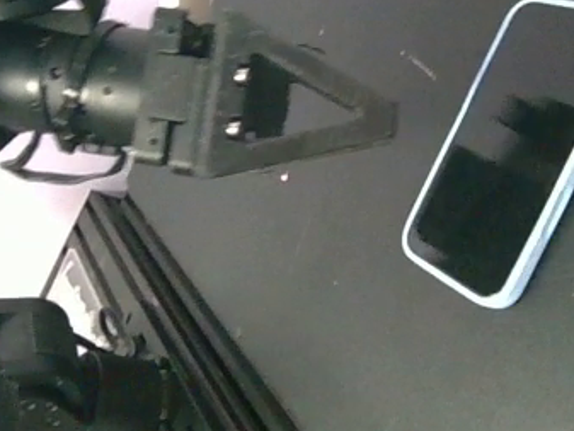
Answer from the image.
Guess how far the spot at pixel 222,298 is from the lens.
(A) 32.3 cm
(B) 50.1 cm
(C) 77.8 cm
(B) 50.1 cm
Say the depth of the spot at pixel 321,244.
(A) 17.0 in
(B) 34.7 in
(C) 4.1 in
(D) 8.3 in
(A) 17.0 in
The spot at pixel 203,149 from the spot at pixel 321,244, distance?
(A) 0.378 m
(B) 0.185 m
(B) 0.185 m
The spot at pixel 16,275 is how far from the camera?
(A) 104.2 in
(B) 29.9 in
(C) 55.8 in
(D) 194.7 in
(B) 29.9 in
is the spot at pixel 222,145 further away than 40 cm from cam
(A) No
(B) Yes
(A) No
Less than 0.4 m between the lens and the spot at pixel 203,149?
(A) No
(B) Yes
(B) Yes
